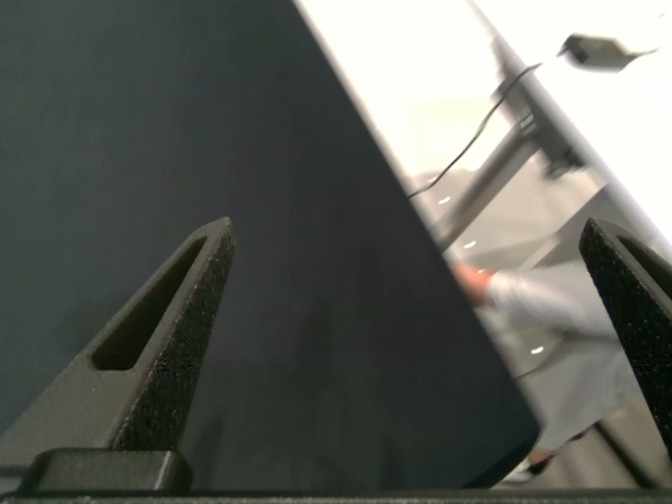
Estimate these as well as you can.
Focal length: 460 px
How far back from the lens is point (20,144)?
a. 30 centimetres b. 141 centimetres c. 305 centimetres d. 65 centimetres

a

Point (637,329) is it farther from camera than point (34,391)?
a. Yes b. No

b

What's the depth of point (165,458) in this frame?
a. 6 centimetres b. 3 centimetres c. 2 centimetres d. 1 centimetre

a

